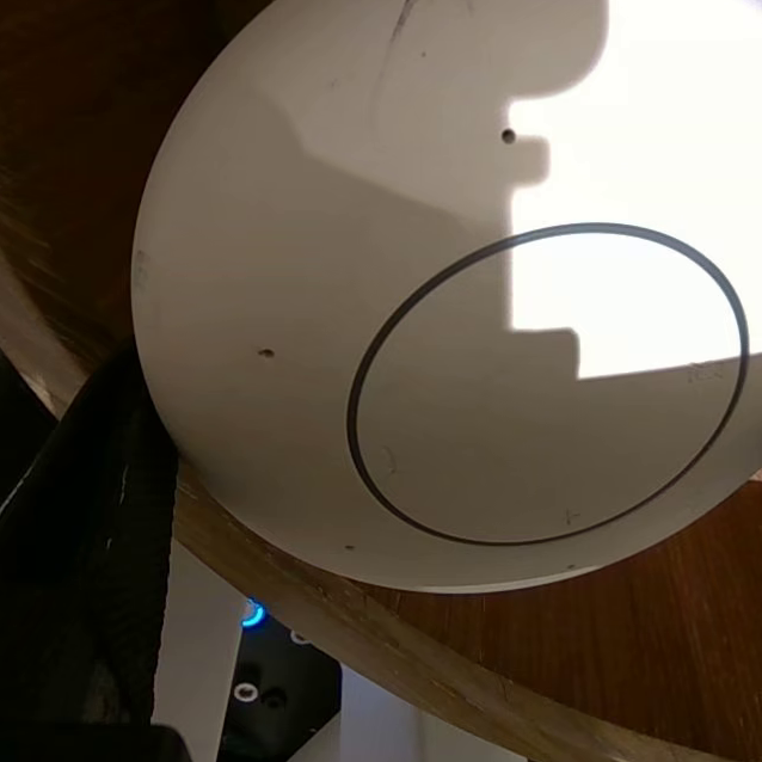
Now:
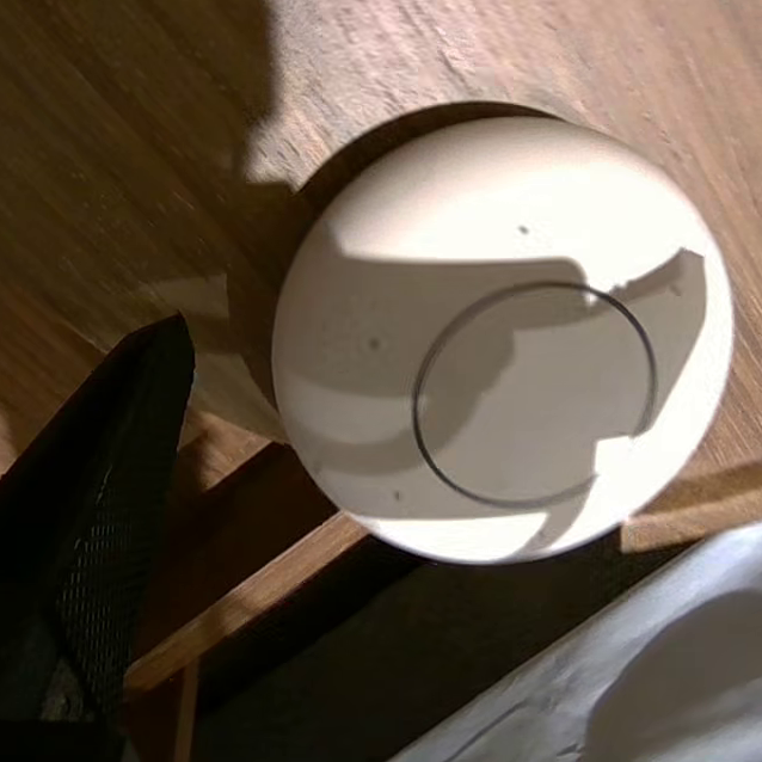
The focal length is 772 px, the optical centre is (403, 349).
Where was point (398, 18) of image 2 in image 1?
out of view
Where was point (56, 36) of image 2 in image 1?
out of view
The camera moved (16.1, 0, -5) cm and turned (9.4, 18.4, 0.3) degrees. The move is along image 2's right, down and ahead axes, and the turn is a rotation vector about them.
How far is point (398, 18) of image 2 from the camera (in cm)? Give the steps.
Same point in image 1: out of view, so can't triangulate
Depth ≈ 17.3 cm
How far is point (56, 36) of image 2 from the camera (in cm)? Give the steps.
Same point in image 1: out of view, so can't triangulate
Depth ≈ 16.6 cm
